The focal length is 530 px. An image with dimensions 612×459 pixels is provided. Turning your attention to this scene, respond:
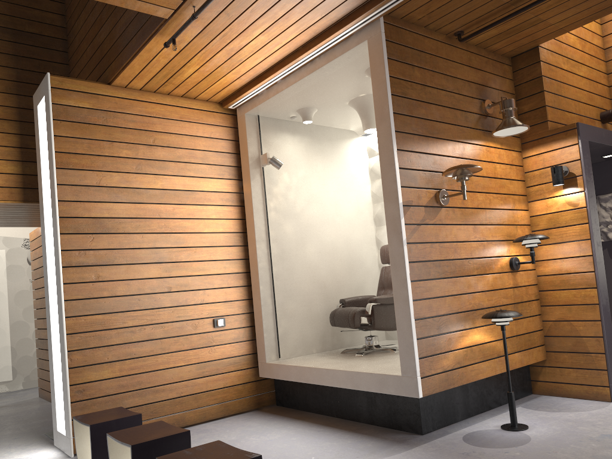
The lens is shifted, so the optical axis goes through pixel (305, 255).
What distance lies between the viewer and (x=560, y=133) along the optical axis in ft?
14.8

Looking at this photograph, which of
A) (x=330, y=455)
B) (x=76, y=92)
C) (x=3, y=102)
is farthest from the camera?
(x=3, y=102)

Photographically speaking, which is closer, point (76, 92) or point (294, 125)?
point (76, 92)

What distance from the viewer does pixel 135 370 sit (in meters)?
4.49

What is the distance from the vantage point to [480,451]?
3390 mm

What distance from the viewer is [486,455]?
3303 mm

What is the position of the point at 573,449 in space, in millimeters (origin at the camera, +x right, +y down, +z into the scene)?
(1650, 1196, 3266)

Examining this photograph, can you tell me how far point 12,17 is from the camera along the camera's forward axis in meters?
5.29

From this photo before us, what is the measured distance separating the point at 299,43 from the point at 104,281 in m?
2.51

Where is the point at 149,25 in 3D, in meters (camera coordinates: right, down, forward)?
(-1.14, -1.68, 3.87)

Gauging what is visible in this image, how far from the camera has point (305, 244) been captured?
5.53 metres

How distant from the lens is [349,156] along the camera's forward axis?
607 centimetres

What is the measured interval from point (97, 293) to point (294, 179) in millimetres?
2279

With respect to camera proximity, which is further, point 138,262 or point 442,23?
point 138,262

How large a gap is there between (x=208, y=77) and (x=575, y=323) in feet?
12.5

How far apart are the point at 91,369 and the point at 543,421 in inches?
139

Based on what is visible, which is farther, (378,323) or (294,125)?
(294,125)

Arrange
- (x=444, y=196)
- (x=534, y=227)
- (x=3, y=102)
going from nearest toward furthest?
(x=444, y=196), (x=534, y=227), (x=3, y=102)

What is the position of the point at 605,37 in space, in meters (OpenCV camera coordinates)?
(3.12, -2.27, 5.52)

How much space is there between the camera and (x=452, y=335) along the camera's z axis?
3906mm

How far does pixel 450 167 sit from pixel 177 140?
2.57 m

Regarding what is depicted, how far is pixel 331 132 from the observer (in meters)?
5.94

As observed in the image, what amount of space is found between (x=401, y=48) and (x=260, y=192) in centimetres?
200
